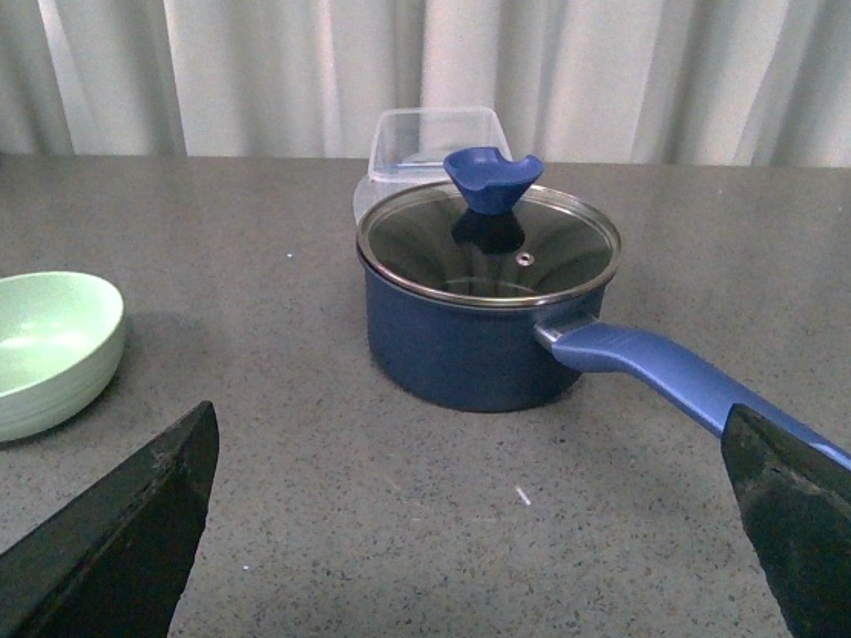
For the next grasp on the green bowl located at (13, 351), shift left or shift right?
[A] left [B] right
[A] left
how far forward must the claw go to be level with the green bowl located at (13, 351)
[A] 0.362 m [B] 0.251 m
[B] 0.251 m
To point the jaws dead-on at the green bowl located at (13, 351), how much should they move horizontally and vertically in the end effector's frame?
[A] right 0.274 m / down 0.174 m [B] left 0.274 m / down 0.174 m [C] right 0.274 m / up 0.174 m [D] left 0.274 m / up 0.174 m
[B] left 0.274 m / down 0.174 m
